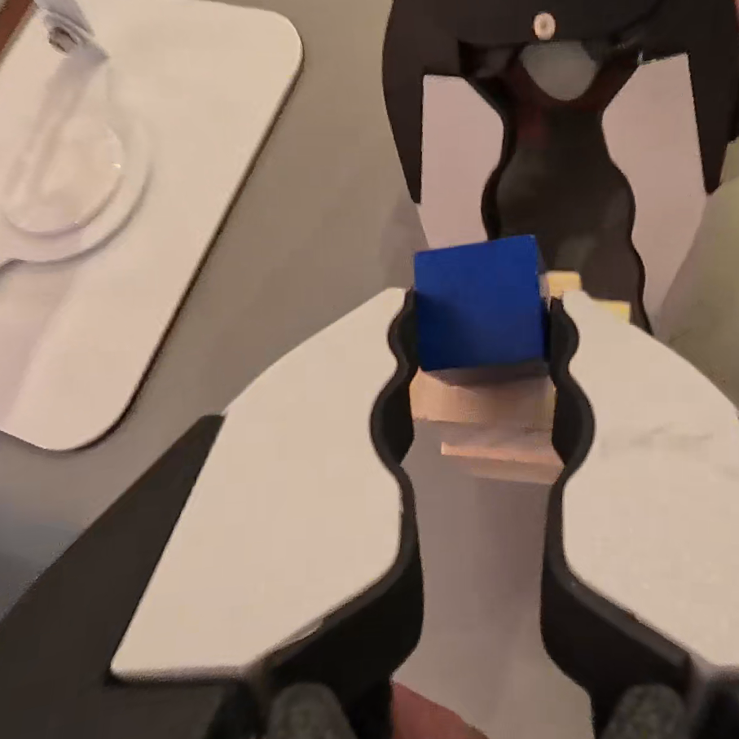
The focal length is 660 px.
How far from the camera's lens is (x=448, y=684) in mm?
219

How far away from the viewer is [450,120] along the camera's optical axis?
0.650 feet

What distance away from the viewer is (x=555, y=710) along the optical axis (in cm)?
20.5

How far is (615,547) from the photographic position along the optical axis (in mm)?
70

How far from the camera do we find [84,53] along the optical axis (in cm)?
35.6

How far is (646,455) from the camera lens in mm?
81

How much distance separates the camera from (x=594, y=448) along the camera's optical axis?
0.274 ft

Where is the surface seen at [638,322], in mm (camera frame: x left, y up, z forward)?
(-101, 17, 225)

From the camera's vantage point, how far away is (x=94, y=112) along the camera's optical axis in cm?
34.3

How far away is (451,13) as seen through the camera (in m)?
0.182

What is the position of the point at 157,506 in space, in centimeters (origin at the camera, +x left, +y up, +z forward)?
(2.3, -1.6, 8.5)
